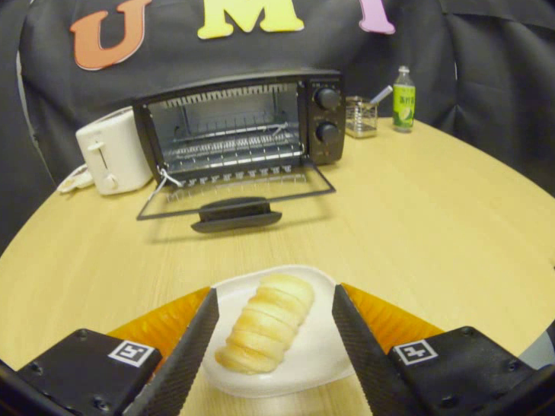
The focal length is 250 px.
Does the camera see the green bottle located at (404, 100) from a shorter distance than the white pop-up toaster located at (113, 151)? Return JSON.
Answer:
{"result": false}
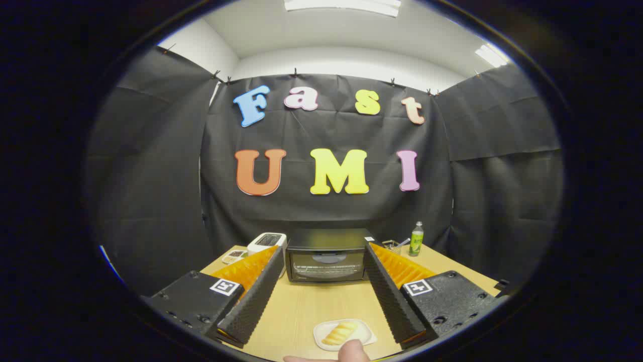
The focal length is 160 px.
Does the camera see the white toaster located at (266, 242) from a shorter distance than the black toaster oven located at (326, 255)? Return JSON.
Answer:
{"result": false}
